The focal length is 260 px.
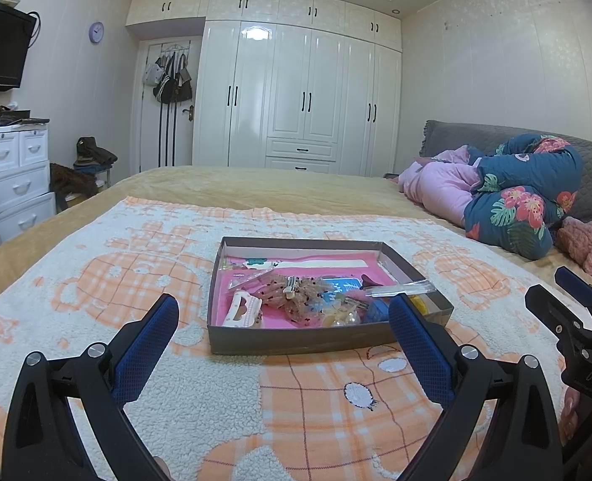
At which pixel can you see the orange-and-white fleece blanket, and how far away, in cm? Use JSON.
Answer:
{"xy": [73, 295], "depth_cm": 24.9}

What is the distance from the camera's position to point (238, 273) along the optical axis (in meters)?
0.393

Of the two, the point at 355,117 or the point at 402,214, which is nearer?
the point at 402,214

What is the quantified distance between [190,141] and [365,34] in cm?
258.2

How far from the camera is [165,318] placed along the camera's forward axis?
0.298 feet

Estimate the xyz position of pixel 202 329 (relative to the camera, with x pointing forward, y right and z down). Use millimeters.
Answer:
(269, -104, 103)

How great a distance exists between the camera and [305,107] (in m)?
2.551

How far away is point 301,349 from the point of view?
24.9 centimetres

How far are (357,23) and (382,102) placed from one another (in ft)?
3.495

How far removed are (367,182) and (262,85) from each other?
5.470ft

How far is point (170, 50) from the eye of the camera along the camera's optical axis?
2.356 m

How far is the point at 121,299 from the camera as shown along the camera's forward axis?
0.277 metres

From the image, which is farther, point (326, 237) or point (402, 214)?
point (402, 214)

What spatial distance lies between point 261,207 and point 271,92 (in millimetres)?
2228

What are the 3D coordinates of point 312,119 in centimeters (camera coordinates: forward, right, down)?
(261.9, 19.7, -132.6)

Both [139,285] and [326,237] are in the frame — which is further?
[326,237]

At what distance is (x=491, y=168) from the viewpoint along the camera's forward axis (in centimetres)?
71.1

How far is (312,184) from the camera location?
1296 millimetres
